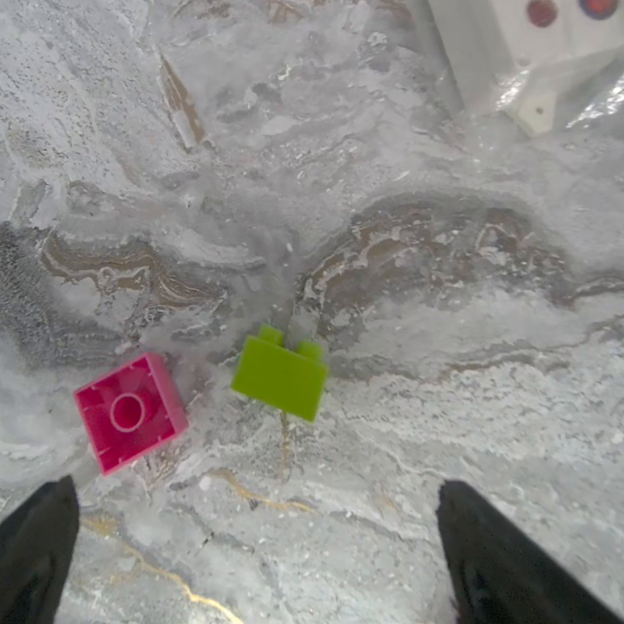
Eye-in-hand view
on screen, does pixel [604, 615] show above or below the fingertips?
Below.
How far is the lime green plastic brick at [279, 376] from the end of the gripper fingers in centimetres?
5.8 cm.
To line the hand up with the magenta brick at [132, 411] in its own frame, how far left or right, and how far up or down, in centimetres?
Left 4.8 cm, down 3.3 cm.
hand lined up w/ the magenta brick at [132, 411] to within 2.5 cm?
No.
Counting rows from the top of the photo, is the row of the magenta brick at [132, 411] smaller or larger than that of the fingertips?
Smaller.
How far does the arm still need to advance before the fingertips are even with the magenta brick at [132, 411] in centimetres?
6.2 cm.
